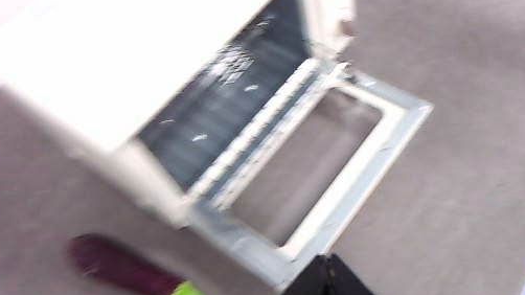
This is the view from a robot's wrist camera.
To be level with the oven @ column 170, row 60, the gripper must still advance 13.6 in.
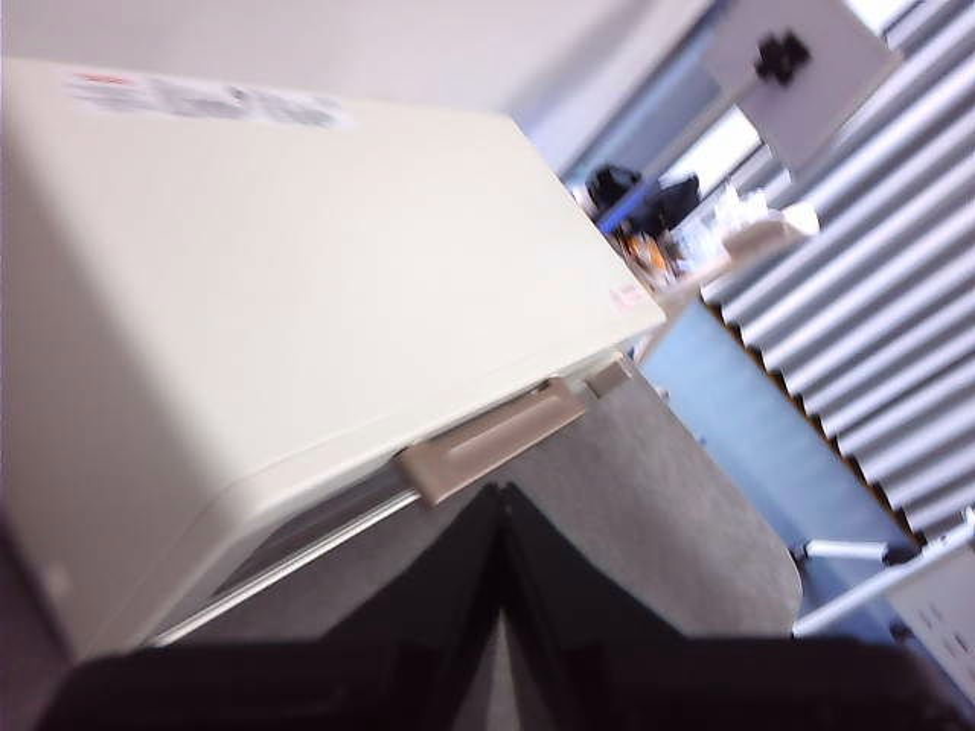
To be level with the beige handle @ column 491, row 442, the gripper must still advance 7.4 in.
